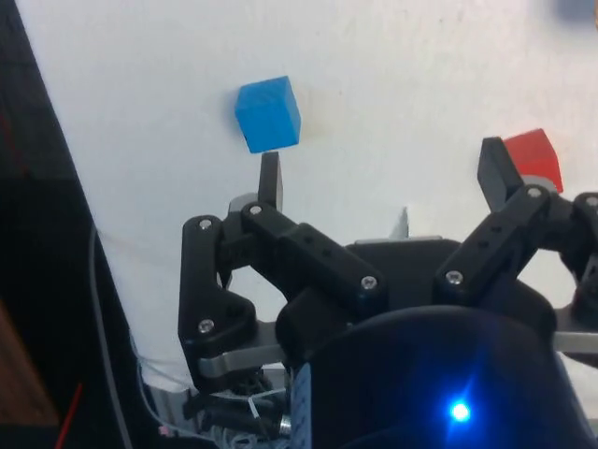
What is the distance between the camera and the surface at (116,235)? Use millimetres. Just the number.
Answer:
702
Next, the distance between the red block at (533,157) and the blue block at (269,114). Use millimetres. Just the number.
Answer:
254
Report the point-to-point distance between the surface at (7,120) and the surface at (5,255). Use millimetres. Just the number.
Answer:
364
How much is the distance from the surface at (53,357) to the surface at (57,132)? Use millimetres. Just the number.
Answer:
624
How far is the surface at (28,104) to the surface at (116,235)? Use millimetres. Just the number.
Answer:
945
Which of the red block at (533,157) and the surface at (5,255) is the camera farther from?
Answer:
surface at (5,255)
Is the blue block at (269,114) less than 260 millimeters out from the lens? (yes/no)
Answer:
No
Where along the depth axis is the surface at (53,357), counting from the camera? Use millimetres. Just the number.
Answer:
1184
